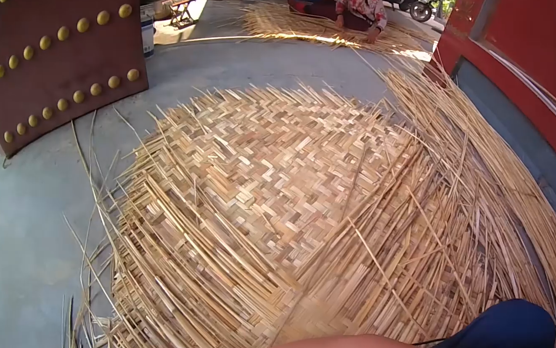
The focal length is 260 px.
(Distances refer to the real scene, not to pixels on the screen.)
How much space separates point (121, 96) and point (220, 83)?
53.6cm

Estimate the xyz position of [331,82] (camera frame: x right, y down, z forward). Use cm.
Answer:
(27.5, -49.4, 131.3)

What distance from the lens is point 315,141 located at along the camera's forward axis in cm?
100.2

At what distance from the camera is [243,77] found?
130.0 centimetres

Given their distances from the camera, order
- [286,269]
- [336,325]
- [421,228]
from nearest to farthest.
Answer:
[336,325], [286,269], [421,228]

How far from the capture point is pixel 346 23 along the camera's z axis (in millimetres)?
2827

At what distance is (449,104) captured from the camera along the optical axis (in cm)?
139.1

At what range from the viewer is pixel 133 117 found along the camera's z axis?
39.79 inches

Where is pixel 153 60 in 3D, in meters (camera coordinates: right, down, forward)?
(-0.899, -0.755, 1.523)

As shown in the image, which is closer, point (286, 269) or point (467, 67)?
point (286, 269)

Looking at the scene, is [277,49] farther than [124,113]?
Yes

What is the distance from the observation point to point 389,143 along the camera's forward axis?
1040 mm

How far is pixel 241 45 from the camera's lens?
1.816 metres

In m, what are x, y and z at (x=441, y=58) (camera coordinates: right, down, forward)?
(1.190, -0.879, 1.505)

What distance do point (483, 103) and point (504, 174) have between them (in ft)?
1.996

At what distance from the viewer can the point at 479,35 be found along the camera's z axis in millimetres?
1174

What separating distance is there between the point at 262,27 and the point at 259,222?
2.186 m

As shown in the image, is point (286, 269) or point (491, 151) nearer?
point (286, 269)

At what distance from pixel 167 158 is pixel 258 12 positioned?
261.3 centimetres

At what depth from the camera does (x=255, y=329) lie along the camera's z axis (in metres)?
0.550

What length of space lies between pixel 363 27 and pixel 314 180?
2836mm

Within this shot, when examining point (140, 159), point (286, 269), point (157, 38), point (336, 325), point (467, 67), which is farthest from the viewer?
point (157, 38)

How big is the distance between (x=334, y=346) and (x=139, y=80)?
1324 mm
